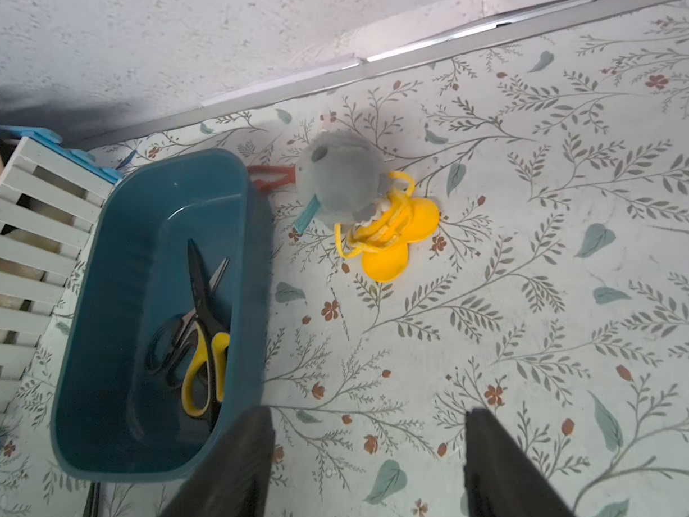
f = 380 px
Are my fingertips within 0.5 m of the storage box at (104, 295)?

Yes.

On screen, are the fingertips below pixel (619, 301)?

Yes.

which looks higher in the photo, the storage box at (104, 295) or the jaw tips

The storage box at (104, 295).

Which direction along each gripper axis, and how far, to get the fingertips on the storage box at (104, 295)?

Left 0.245 m / down 0.130 m / forward 0.219 m.

